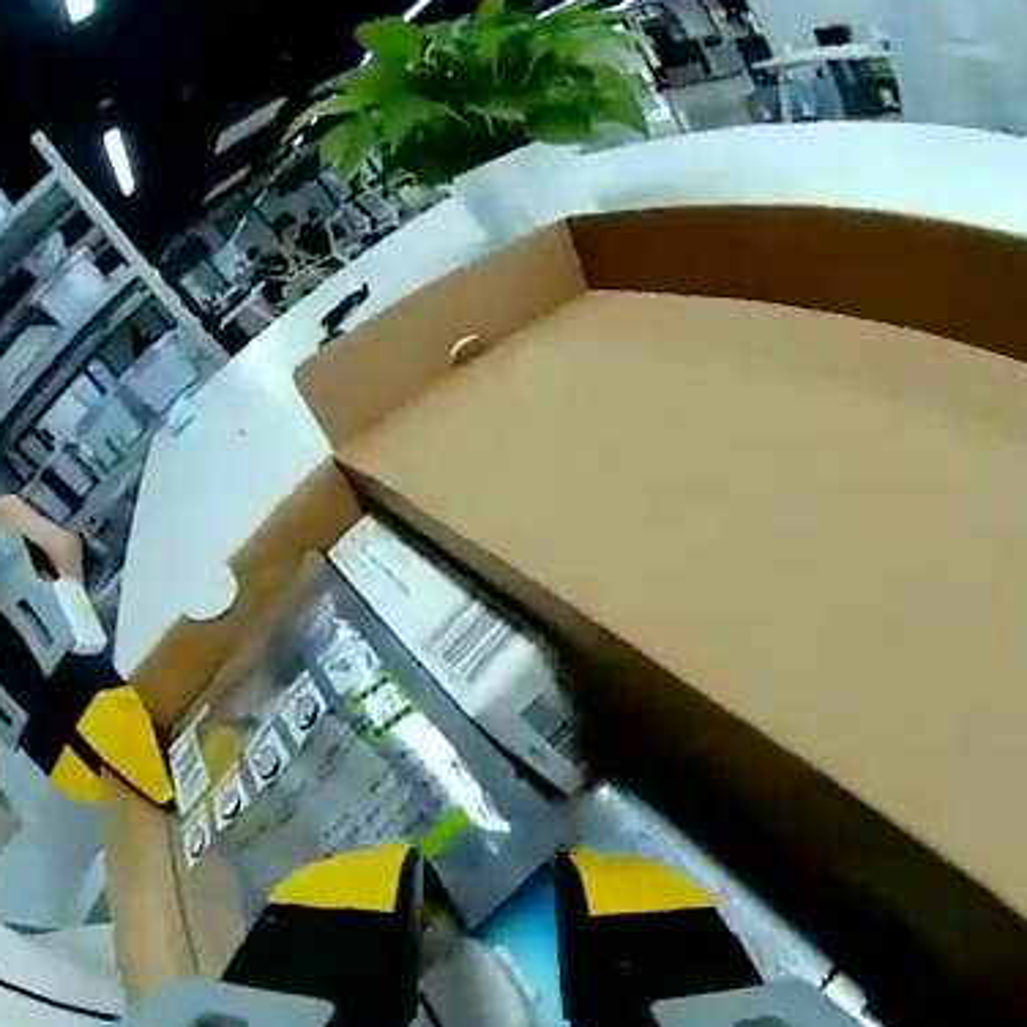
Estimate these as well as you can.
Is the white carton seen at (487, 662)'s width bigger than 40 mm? No.
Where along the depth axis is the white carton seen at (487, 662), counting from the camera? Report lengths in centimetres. 14.3 cm.
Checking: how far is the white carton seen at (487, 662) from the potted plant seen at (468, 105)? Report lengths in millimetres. 528 mm.
